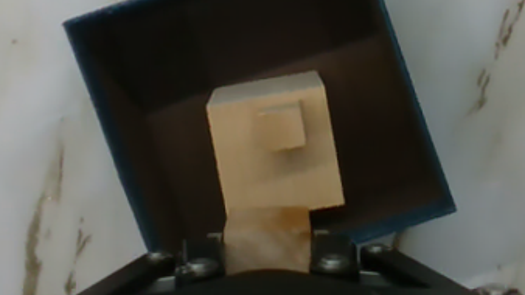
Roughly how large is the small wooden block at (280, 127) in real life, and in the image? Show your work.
Actual span ≈ 2.3 cm
Edge pixels: (255, 132), (302, 123)
Span in pixels = √((302 − 255)² + (132 − 123)²) = 48 px
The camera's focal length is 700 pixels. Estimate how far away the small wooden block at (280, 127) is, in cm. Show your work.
Distance from the camera = focal length × actual span ÷ span in pixels = 700 × 2.3 ÷ 48 = 33.5 cm
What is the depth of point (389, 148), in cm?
39.8
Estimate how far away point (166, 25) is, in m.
0.395
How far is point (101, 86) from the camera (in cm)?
34.7
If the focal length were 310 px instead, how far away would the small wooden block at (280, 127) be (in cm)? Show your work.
Distance from the camera = focal length × actual span ÷ span in pixels = 310 × 2.3 ÷ 48 = 14.9 cm
